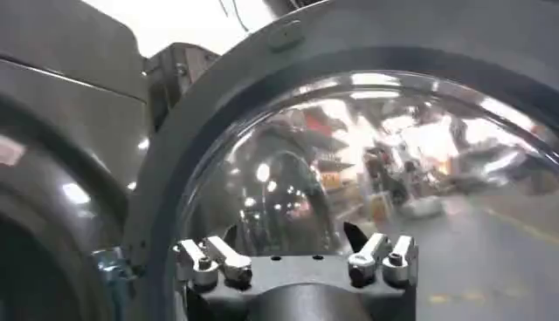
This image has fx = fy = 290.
Of the spot at x=67, y=213 and the spot at x=114, y=174, the camera is farther from the spot at x=114, y=174.
Of the spot at x=106, y=98 and the spot at x=14, y=73, the camera is farther from the spot at x=106, y=98.
Of the spot at x=99, y=93 and the spot at x=15, y=88, the camera is farther from the spot at x=99, y=93.
The estimated depth of the spot at x=51, y=196 from the camera is 323 millimetres.
The straight-line distance between the spot at x=114, y=174 and the spot at x=67, y=213 is 80 millimetres.
